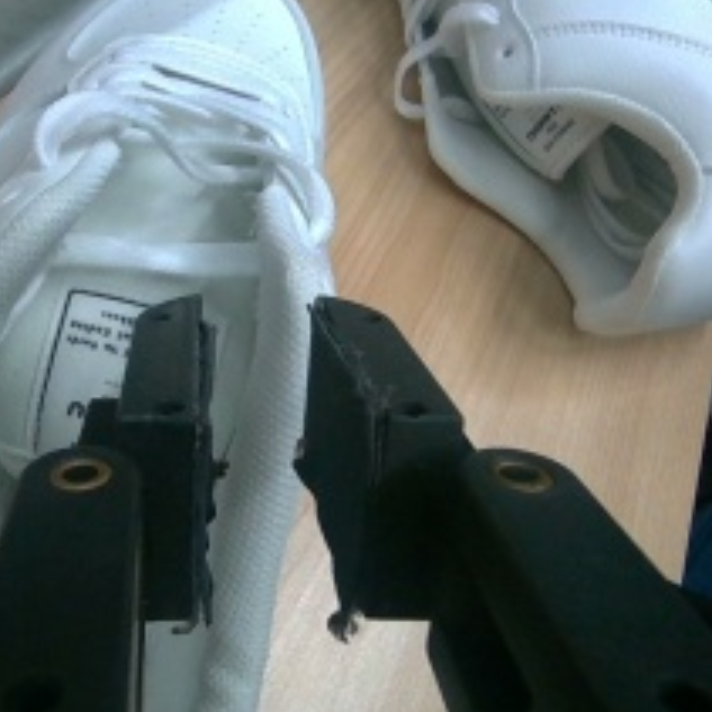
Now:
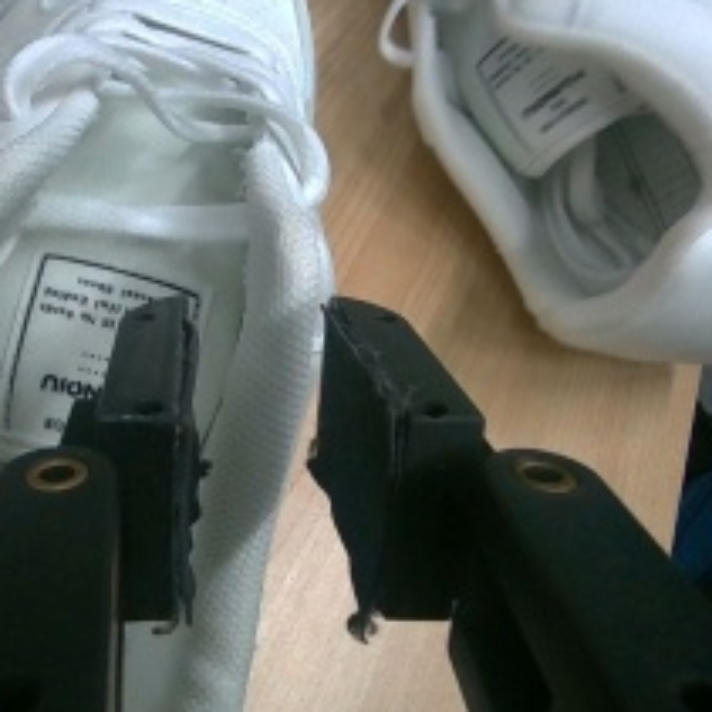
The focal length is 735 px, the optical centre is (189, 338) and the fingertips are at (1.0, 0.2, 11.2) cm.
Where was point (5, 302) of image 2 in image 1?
[34, 334]
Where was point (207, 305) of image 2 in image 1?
[223, 335]
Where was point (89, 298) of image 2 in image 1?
[112, 330]
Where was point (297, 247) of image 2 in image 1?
[303, 284]
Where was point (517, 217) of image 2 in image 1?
[547, 212]
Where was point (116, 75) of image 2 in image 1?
[136, 125]
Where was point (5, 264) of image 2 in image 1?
[34, 299]
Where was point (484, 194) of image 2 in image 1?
[505, 201]
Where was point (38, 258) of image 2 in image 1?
[65, 292]
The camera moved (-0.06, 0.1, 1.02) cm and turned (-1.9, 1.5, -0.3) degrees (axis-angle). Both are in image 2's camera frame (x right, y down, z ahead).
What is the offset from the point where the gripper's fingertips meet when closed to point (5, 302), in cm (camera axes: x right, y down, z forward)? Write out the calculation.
Same point in image 1: (34, 334)
Lens distortion: small
Corrected for the turn = (34, 334) rotated by (1.9, -1.5, 0.3) degrees = (14, 309)
Parallax in x = 14 - 5 = 9 px, too small to triangulate
Depth ≈ 16.2 cm
Right of the camera = (x - centre x) × depth / focal length = (5 - 189) × 16.2 / 735 = -4.1 cm
Down from the camera = (y - centre y) × depth / focal length = (302 - 338) × 16.2 / 735 = -0.8 cm
Offset = (right, down, depth) - fingertips = (-4.1, -0.8, 16.2) - (1.0, 0.2, 11.2) = (-5.1, -1.0, 5.0) cm
Between the fingers? no
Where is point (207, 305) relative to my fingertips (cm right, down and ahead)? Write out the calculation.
Same point in image 1: (223, 335)
Lens distortion: small
Corrected for the turn = (223, 335) rotated by (1.9, -1.5, 0.3) degrees = (204, 311)
Parallax in y = 311 - 305 = 6 px, too small to triangulate
Depth ≈ 16.5 cm
Right of the camera = (x - centre x) × depth / focal length = (207 - 189) × 16.5 / 735 = 0.4 cm
Down from the camera = (y - centre y) × depth / focal length = (305 - 338) × 16.5 / 735 = -0.7 cm
Offset = (right, down, depth) - fingertips = (0.4, -0.7, 16.5) - (1.0, 0.2, 11.2) = (-0.6, -0.9, 5.3) cm
Between the fingers? no
